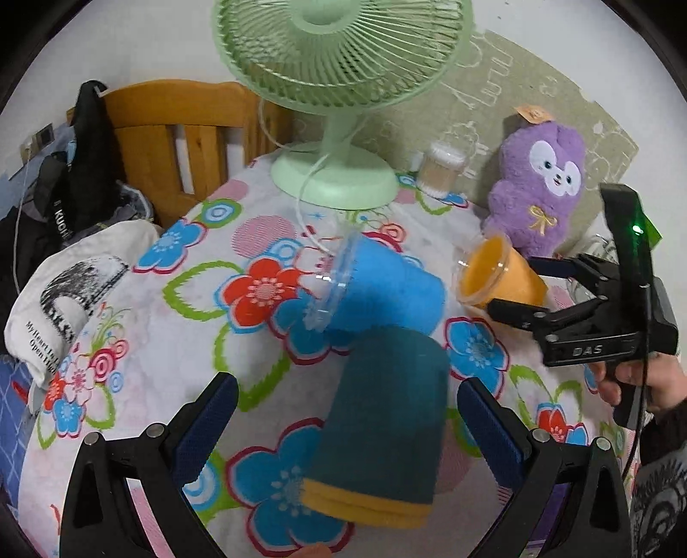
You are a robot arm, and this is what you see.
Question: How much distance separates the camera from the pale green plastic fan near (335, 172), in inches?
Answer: approx. 11.8 inches

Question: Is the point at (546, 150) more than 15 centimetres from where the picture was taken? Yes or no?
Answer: yes

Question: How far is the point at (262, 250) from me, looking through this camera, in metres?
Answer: approx. 0.230 metres

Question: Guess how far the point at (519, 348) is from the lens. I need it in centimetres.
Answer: approx. 21.9 centimetres

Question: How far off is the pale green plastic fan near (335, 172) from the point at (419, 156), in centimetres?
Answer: approx. 15.9 centimetres

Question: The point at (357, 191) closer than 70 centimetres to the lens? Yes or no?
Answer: yes

